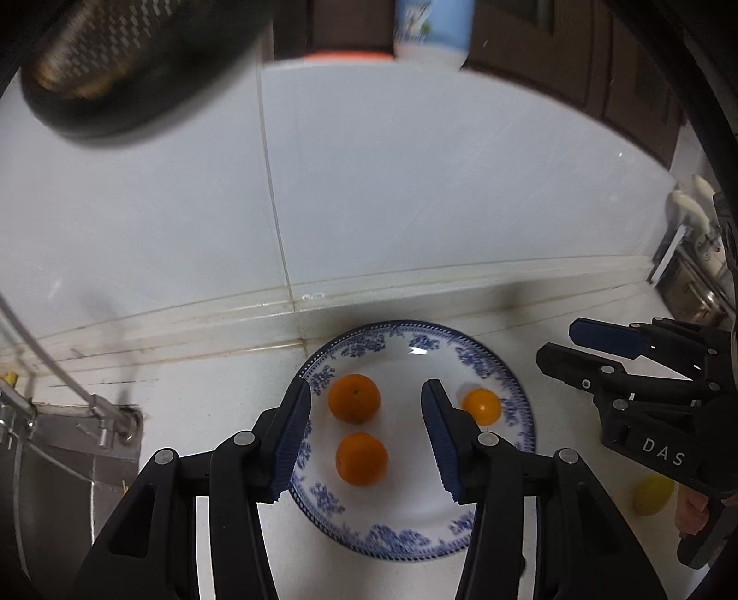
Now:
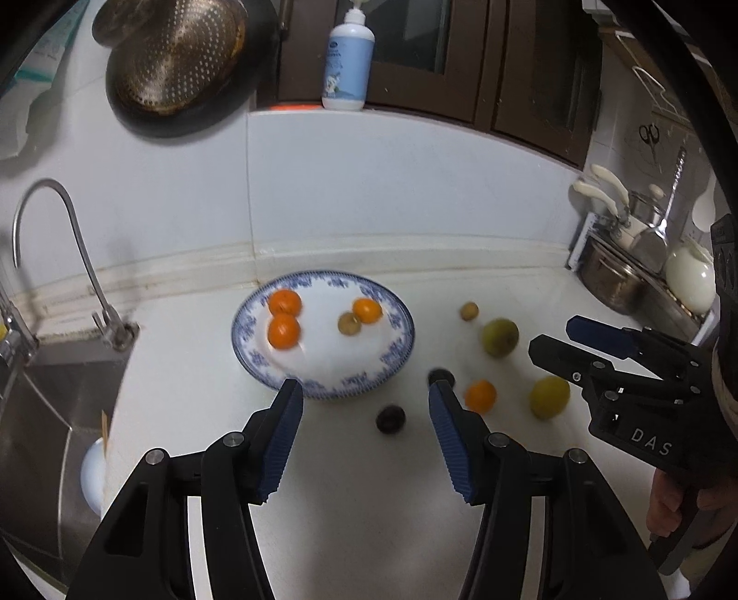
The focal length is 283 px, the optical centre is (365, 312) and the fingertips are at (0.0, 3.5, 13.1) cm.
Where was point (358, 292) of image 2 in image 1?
[455, 358]
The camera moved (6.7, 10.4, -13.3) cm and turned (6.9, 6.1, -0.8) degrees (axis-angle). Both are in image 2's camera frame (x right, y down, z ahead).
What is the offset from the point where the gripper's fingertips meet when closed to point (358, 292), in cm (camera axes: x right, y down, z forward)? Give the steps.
In image 1: (455, 358)
Lens distortion: small
Without the rotation = (455, 358) rotated by (-6.9, -6.1, 0.8) degrees = (424, 393)
Shift in y = 393 − 292 = 101 px
Pixels from centre = 393 − 312 = 81 px
Depth = (focal length × move down − pixels from centre × move ahead) / shift = (283 × 10.4 − 81 × (-13.3)) / 101 = (2943.2 − (-1077.3)) / 101 = 4020.5 / 101 = 39.8 cm
Right of the camera = (x − centre x) × depth / focal length = (358 − 365) × 39.8 / 283 = -1.0 cm
Down from the camera = (y − centre y) × depth / focal length = (292 − 312) × 39.8 / 283 = -2.8 cm
Offset = (right, down, depth) − fingertips = (-1.0, -2.8, 39.8) − (0.0, 3.5, 13.1) = (-1.0, -6.3, 26.7) cm
Is that point where the fingertips would close? no
